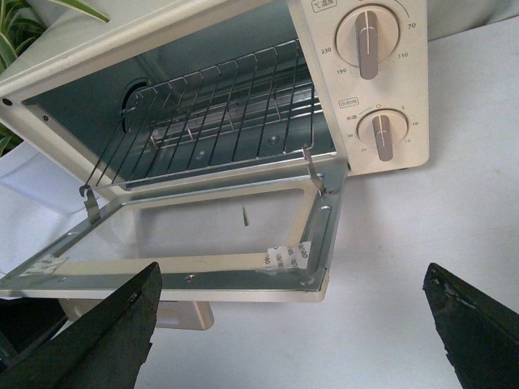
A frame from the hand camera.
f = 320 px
[INFO] gripper tip distance to the potted plant: 42.8 centimetres
